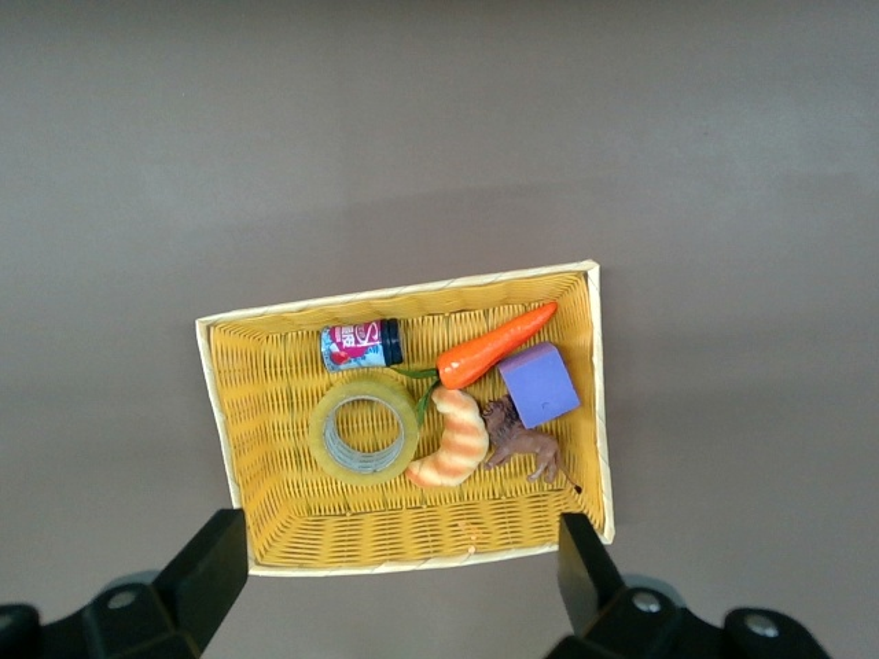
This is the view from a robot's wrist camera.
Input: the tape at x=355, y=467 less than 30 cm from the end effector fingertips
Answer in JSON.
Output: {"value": false}
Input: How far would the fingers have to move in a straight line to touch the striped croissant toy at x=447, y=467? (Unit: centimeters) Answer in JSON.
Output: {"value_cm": 40.7}
